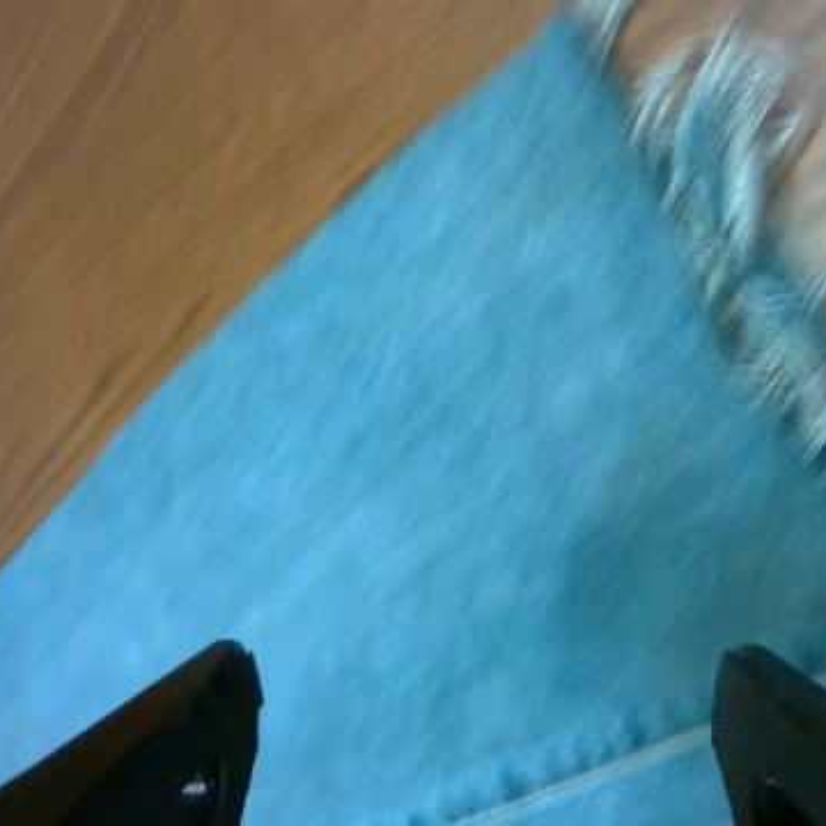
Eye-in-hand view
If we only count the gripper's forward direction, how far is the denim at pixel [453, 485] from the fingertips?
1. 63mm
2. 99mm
2
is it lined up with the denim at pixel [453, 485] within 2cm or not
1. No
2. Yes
1
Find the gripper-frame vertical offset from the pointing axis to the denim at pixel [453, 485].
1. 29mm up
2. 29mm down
2
